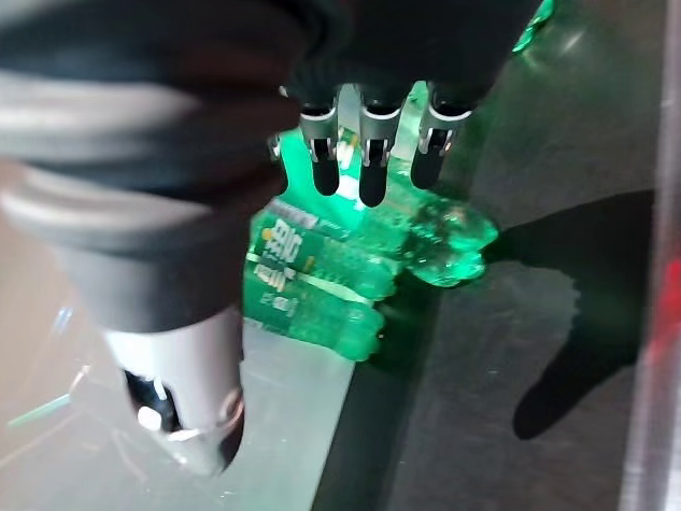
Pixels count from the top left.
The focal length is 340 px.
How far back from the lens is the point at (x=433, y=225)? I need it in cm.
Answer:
Depth: 22.3 centimetres.
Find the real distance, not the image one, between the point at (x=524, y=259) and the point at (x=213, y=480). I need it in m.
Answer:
Straight line: 0.386 metres.
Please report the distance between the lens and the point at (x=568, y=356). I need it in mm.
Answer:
166 millimetres.
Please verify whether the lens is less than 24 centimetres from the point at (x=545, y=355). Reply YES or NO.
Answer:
YES
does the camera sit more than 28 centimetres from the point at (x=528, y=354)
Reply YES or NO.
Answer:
NO
